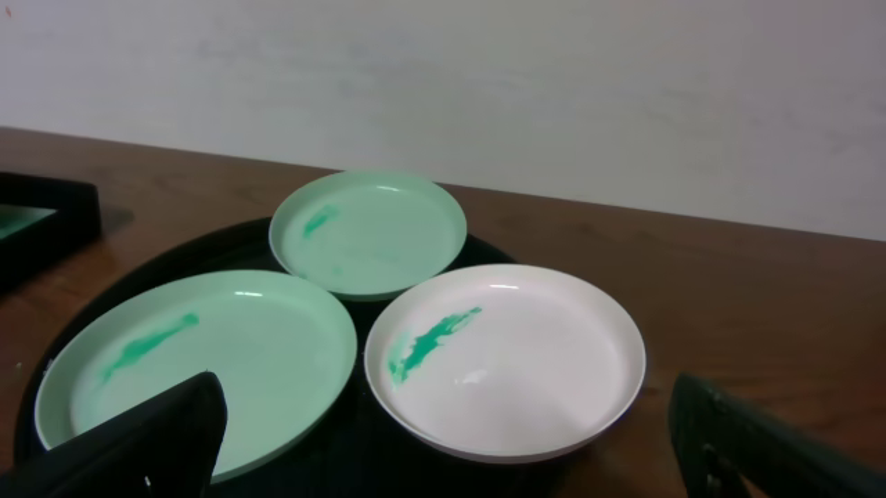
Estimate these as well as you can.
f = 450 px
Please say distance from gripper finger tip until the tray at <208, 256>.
0.380m
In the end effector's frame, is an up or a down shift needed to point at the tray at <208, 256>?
down
